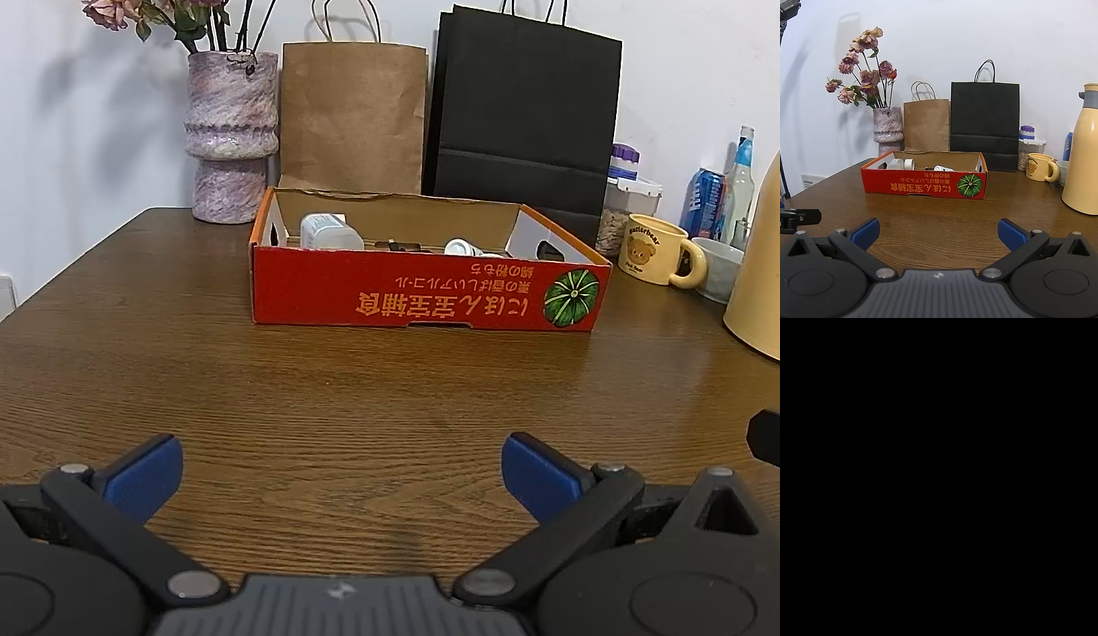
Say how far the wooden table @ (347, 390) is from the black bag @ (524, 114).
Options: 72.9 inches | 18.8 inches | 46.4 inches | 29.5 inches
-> 18.8 inches
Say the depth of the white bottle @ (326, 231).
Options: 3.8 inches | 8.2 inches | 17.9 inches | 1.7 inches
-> 17.9 inches
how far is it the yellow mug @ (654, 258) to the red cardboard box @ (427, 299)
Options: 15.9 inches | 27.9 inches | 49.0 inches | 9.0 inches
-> 15.9 inches
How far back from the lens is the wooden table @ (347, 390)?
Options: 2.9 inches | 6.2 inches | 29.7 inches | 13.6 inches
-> 13.6 inches
